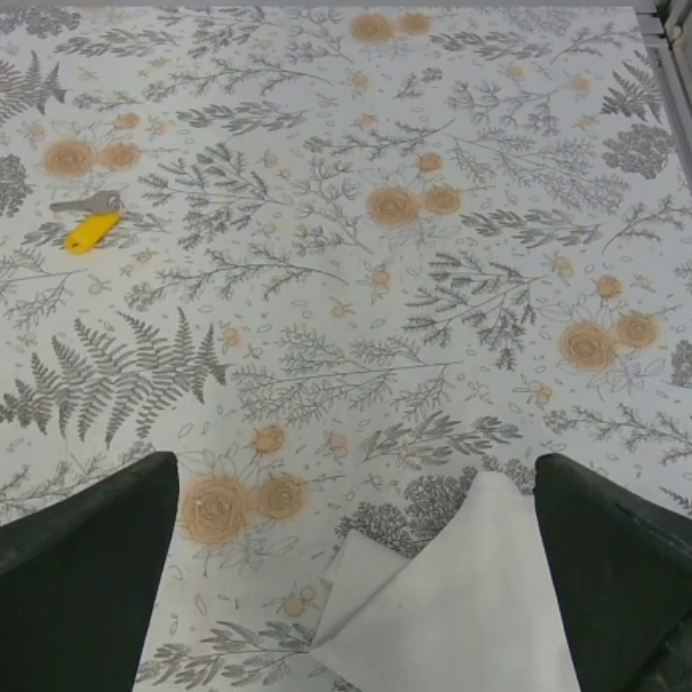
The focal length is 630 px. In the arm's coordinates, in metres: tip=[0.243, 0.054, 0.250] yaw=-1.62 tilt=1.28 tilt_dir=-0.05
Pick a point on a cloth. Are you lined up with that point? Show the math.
Cloth: pixel (450, 633)
Where the gripper would land if it went straight down: (349, 582)
Offset right in the image ≈ 0.057 m
Offset up in the image ≈ -0.029 m
Image right, in the arm's axes = (cos(yaw), sin(yaw)) = (cos(-1.62), sin(-1.62)) = (-0.049, -0.999)
Image up, in the arm's axes = (-sin(yaw), cos(yaw)) = (0.999, -0.049)
Move = offset right × image right + offset up × image up = 0.057 × (-0.049, -0.999) + (-0.029) × (0.999, -0.049) = (-0.032, -0.056) m
Target = tip + move = (0.243, 0.054) + (-0.032, -0.056) = (0.211, -0.002) m
Distance to move = √((-0.032)² + (-0.056)²) = 0.064 m
Lined up (within 0.02 m)? 0.064 ≥ 0.02, so no
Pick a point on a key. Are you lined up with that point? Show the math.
Key: pixel (104, 201)
Where the gripper would land if it went straight down: (349, 582)
Offset right in the image ≈ -0.190 m
Offset up in the image ≈ 0.280 m
Image right, in the arm's axes = (cos(yaw), sin(yaw)) = (cos(-1.62), sin(-1.62)) = (-0.049, -0.999)
Image up, in the arm's axes = (-sin(yaw), cos(yaw)) = (0.999, -0.049)
Move = offset right × image right + offset up × image up = -0.190 × (-0.049, -0.999) + 0.280 × (0.999, -0.049) = (0.289, 0.176) m
Target = tip + move = (0.243, 0.054) + (0.289, 0.176) = (0.532, 0.230) m
Distance to move = √(0.289² + 0.176²) = 0.338 m
Lined up (within 0.02 m)? 0.338 ≥ 0.02, so no
